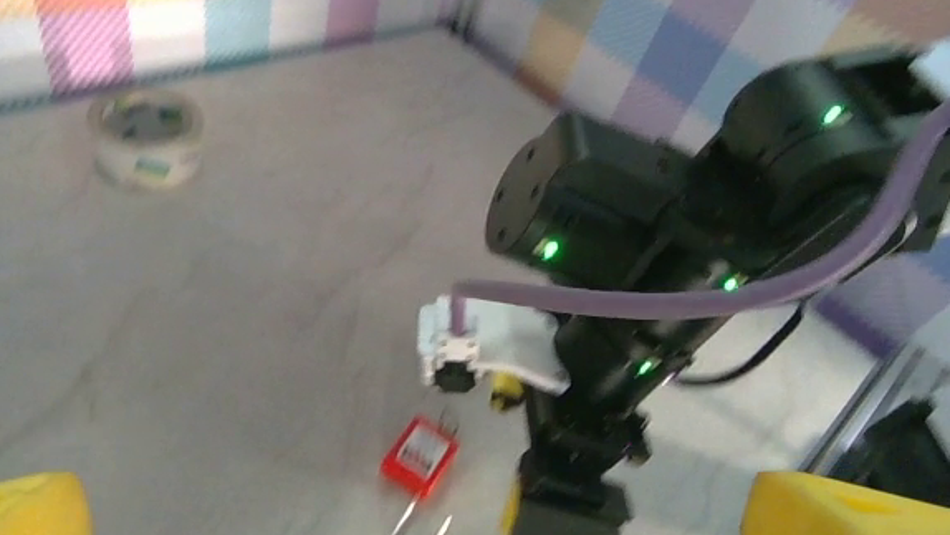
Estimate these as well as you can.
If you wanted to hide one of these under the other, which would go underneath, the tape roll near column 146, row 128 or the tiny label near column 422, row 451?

the tiny label

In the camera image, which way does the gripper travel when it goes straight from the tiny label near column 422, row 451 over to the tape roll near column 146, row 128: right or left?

left

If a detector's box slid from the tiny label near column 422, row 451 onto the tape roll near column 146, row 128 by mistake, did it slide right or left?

left

